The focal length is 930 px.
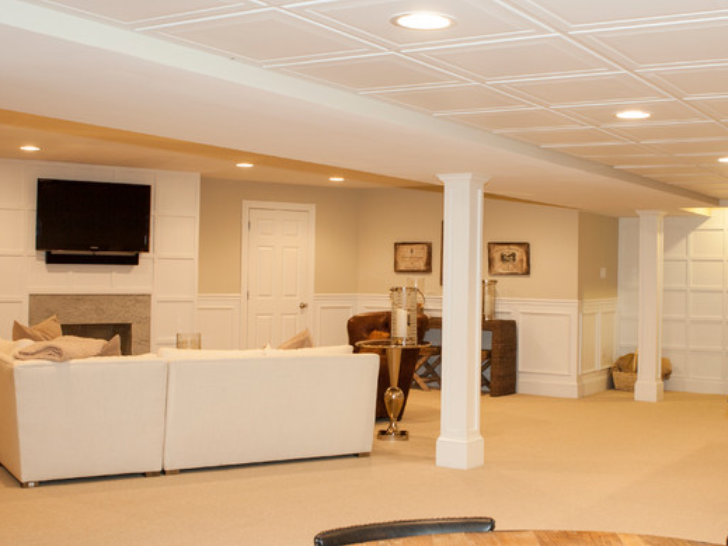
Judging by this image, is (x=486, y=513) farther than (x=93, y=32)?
Yes

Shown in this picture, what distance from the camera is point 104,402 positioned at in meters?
5.72

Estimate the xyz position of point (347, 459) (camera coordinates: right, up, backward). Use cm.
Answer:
(-11, -129, -650)

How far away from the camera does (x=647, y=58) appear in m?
3.41

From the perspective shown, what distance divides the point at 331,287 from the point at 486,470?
5.47 m

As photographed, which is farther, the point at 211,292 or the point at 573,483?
the point at 211,292

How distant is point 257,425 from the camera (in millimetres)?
6148

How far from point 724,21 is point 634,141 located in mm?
2666

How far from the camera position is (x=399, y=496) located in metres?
5.49

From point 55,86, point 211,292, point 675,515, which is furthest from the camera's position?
point 211,292

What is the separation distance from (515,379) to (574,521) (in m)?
5.15

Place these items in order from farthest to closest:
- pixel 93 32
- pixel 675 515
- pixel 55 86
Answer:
1. pixel 675 515
2. pixel 55 86
3. pixel 93 32

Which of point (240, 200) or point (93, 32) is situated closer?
point (93, 32)

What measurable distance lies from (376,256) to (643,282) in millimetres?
3357

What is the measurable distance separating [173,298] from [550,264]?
4008 millimetres

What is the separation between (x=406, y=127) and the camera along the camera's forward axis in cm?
470

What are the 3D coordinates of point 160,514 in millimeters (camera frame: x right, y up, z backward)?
(-1077, -1288, -5090)

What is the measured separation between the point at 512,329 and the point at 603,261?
55.3 inches

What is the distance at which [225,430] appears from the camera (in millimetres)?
6066

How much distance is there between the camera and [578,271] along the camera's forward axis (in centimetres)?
974

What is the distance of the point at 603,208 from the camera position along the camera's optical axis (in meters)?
9.32

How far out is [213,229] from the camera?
10524mm

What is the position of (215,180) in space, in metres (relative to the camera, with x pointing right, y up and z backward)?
(-1.65, 1.04, -10.56)
